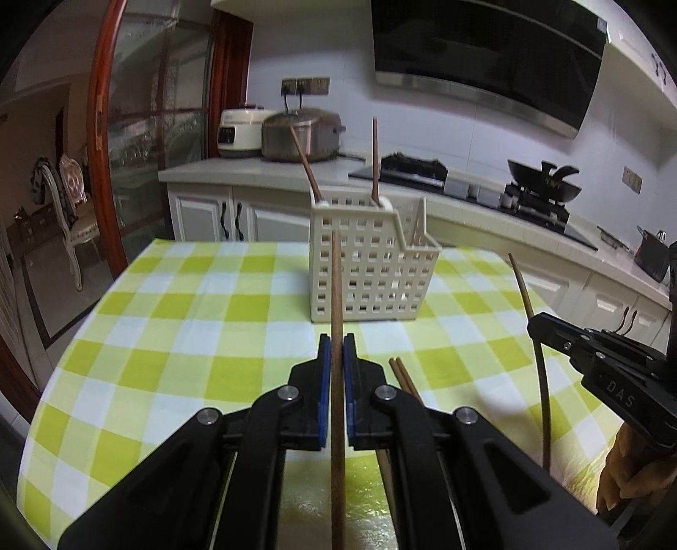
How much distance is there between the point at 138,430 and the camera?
0.159 meters

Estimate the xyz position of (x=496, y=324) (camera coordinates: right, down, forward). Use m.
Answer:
(0.244, 0.070, 0.342)

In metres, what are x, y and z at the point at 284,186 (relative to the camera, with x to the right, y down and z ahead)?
(-0.144, -0.250, 0.670)

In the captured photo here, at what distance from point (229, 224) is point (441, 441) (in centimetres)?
89.4

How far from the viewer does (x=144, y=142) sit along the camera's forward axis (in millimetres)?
801

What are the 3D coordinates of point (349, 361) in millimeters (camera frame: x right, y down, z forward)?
(5, 32, 97)

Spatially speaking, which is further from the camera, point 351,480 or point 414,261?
point 414,261

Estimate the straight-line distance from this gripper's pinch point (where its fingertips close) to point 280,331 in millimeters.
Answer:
186

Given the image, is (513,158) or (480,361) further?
(513,158)

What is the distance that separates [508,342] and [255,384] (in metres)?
0.334

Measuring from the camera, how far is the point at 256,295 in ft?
1.167

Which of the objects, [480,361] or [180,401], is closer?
[180,401]

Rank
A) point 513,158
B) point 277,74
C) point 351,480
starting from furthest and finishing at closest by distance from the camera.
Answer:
1. point 277,74
2. point 513,158
3. point 351,480

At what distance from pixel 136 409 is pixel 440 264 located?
0.533 meters

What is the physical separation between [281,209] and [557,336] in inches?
28.75

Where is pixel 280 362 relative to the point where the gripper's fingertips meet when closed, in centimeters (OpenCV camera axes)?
(-6.0, 5.3, 13.1)

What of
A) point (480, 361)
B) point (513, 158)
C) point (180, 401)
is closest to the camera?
point (180, 401)

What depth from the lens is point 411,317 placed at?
335 millimetres

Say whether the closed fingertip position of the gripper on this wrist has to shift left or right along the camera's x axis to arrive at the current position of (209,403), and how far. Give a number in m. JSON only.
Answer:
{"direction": "left", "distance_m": 0.121}

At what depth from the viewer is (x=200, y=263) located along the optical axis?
41.2cm

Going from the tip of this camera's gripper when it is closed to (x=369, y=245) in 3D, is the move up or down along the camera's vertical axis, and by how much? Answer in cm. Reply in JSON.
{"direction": "up", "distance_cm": 6.9}

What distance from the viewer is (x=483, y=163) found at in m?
0.940

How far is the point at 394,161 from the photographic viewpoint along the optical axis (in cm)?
75.7

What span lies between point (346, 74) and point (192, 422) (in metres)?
1.317

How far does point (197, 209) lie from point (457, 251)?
874mm

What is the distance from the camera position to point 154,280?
356 mm

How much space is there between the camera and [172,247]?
0.458 m
